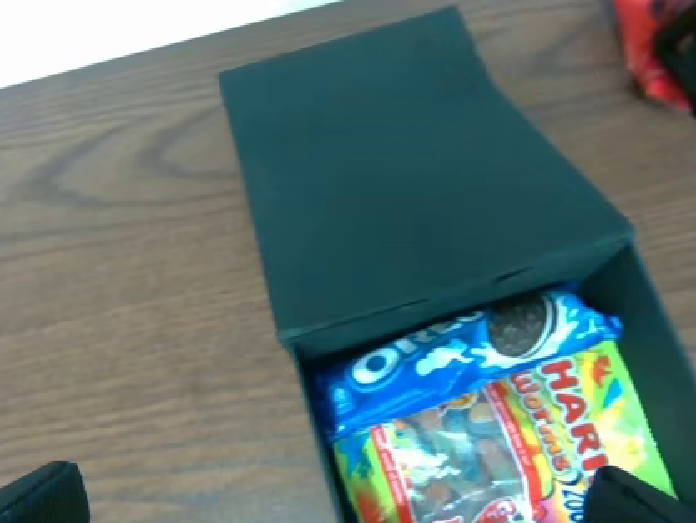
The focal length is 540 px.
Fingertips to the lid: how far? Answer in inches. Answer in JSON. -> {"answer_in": 10.9}
